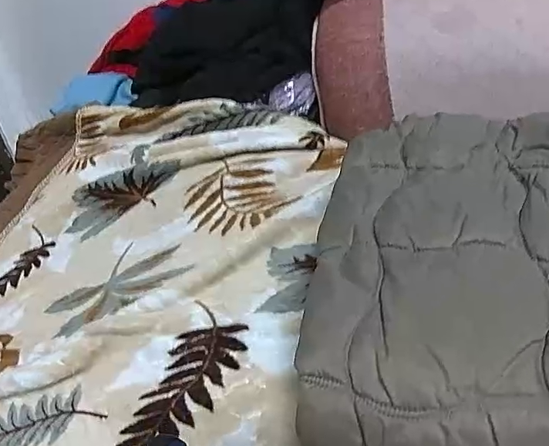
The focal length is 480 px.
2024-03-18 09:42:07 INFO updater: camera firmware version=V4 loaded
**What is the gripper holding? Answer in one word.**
Nothing

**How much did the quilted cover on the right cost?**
I can't tell its price from the photo.

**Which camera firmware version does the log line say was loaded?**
The log line says firmware version V4 was loaded.

**Which one is closer to the lens, the spot at (413, 155) or the spot at (542, 102), in this image? Answer in a sentence.**
In this photo, of the spot at (413, 155) and the spot at (542, 102), the one closer to the camera is the spot at (413, 155).

**Please report the distance between the lens and the leaf-patterned blanket at (99, 282). Roughly is fine. Answer in a sentence.**
The camera sees the leaf-patterned blanket at (99, 282) at a depth of 49cm.

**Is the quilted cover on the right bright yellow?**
No, the quilted cover on the right is a greyish brown.

**please estimate depth for the spot at (158, 293)
Roughly is fine. Answer in a sentence.**
Relative to the camera, the spot at (158, 293) sits at a depth of 42cm.

